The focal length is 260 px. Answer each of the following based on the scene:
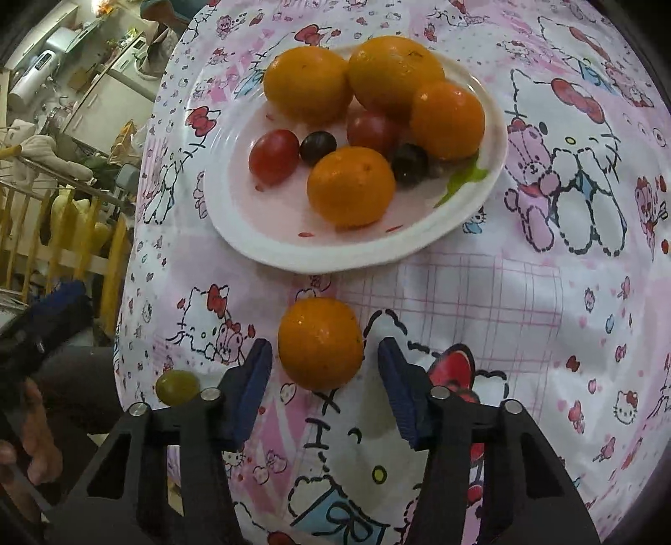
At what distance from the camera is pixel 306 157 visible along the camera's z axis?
0.505ft

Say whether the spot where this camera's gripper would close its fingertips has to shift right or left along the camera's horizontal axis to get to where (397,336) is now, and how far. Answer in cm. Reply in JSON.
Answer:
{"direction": "right", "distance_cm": 3.4}

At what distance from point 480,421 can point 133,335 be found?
258mm

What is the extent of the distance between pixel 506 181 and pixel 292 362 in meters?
0.139

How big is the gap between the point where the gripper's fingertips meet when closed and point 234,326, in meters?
0.067

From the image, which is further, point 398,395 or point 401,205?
point 401,205

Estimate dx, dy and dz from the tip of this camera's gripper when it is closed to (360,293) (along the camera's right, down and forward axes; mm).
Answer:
(16, -29, 2)

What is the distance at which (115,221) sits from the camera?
1.400 meters

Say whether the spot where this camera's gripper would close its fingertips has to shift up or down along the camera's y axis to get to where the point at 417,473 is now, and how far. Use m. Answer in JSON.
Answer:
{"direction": "down", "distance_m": 0.055}

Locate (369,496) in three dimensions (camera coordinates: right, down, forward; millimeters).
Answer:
(22, 108, 94)

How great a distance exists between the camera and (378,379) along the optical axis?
0.390ft

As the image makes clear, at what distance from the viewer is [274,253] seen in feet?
0.413

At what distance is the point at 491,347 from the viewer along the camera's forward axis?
0.319ft

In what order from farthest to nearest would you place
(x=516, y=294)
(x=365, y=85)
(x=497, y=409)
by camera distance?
(x=365, y=85), (x=516, y=294), (x=497, y=409)

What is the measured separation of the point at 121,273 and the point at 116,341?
1.202m

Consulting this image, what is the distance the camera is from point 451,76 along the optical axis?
0.381 feet

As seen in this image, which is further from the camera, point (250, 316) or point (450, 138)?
point (250, 316)

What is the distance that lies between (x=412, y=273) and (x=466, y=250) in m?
0.029

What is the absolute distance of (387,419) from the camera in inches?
4.32

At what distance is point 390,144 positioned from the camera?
0.123 meters

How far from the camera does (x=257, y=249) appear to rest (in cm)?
12.9

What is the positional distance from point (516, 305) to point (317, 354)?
0.092 meters

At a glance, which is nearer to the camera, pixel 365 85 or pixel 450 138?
pixel 450 138

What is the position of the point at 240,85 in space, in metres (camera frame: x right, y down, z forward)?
(-0.091, -0.207, 0.208)

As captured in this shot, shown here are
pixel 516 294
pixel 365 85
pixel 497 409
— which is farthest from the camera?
pixel 365 85

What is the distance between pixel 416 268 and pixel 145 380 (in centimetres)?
23.0

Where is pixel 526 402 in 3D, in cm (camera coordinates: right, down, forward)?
(9.1, 5.6, 8.1)
